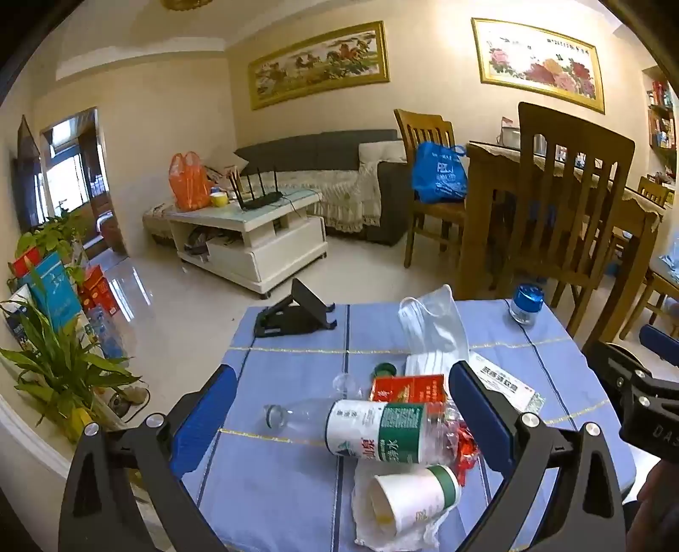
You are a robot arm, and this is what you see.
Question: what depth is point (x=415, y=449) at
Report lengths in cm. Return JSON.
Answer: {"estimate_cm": 19.4}

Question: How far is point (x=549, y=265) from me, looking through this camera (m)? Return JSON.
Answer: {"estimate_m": 0.693}

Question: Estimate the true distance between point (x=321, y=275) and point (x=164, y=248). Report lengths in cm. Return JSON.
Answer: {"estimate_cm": 202.7}

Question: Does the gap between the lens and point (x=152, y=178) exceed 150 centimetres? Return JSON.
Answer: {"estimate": true}

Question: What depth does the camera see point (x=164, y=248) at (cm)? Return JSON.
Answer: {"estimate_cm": 234.5}

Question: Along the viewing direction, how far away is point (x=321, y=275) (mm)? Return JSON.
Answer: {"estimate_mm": 1549}

